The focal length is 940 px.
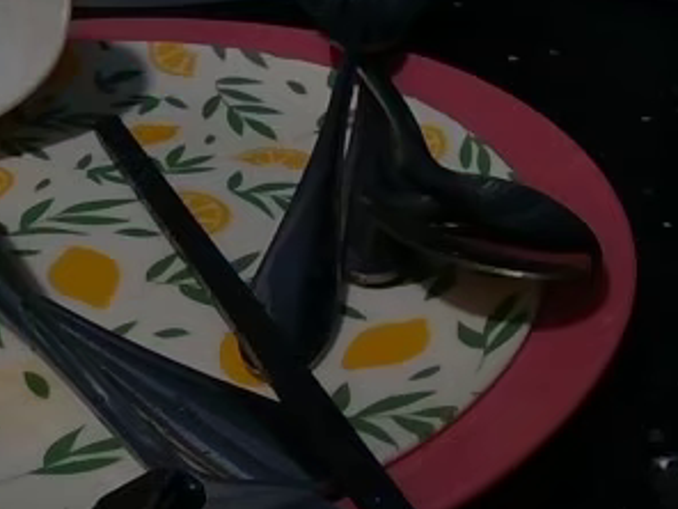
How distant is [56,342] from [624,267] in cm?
10.5

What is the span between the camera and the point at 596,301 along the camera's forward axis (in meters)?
0.17

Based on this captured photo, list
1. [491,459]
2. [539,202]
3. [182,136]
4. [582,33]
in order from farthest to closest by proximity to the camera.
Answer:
[582,33]
[182,136]
[539,202]
[491,459]

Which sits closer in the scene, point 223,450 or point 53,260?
point 223,450

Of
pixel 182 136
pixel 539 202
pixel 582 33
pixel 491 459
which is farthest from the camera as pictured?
pixel 582 33

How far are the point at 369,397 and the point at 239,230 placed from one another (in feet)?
0.19

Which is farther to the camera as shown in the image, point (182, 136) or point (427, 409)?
point (182, 136)

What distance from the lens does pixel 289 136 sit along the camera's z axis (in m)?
0.24

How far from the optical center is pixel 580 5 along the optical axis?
1.155 ft

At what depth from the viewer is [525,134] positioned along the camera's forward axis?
224 mm

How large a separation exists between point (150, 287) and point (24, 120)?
8.2 cm

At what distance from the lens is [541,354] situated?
156mm

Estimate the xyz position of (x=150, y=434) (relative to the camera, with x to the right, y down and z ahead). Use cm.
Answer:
(-2.9, 2.8, 14.2)

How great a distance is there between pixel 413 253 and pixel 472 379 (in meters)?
0.04

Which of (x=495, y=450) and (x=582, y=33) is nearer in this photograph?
(x=495, y=450)

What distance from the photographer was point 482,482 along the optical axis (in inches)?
5.08

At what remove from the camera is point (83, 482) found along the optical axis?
135mm

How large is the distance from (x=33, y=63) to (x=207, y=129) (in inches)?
1.76

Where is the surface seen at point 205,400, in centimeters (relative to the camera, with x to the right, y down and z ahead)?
(-2.1, 2.3, 14.6)

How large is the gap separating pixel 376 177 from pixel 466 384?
0.05 meters

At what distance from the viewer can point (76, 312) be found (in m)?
0.16

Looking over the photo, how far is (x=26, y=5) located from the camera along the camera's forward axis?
240 millimetres

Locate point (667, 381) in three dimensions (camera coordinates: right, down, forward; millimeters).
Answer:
(60, 23, 167)
